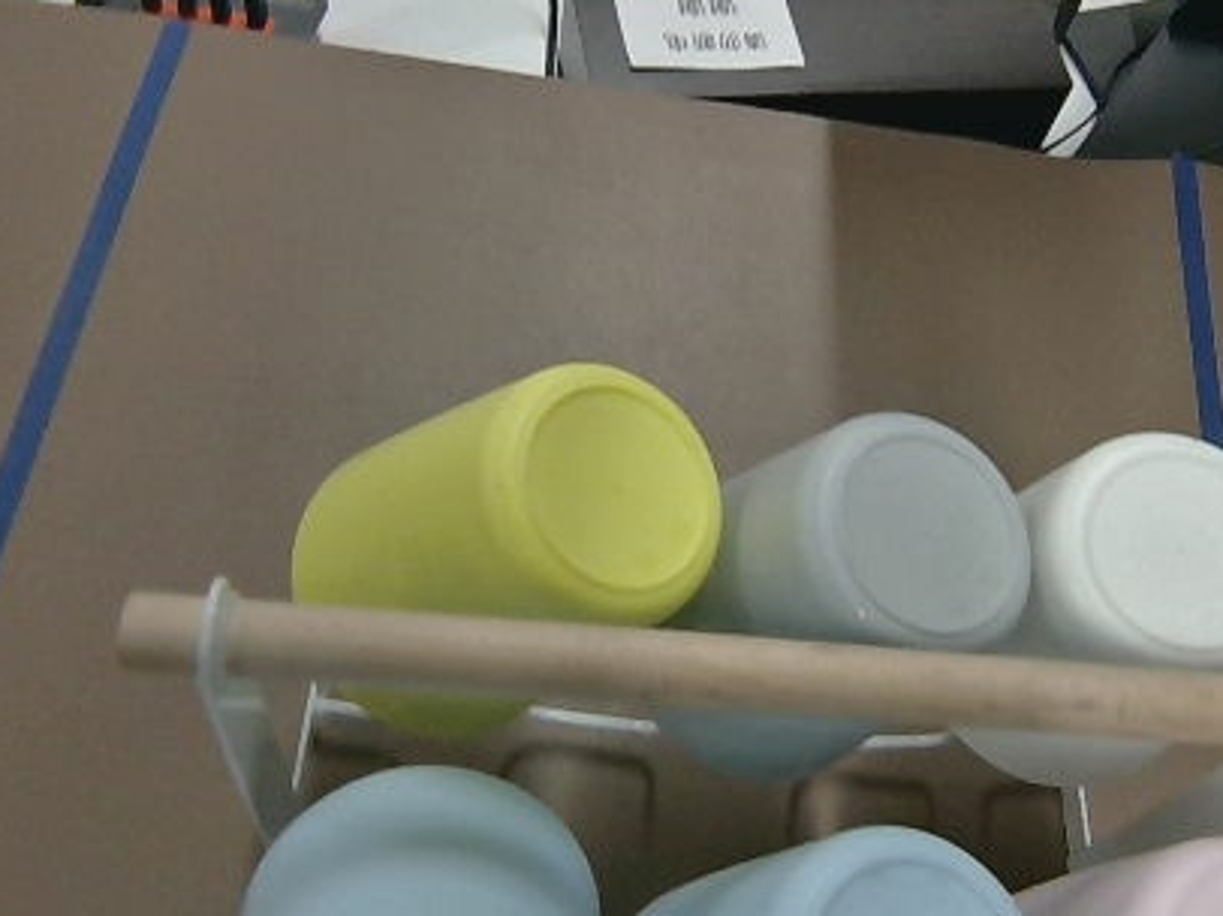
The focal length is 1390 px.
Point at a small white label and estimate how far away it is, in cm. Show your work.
Position in the image: (679, 25)
Edge pixels: (622, 28), (793, 28)
Span in pixels = 793 - 622 = 171 px
Real span ≈ 7.7 cm
Depth = focal length * real span / span in pixels = 1390 * 7.7 / 171 = 62.6 cm
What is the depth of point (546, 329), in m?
0.48
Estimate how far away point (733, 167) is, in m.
0.53
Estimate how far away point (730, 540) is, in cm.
30.1
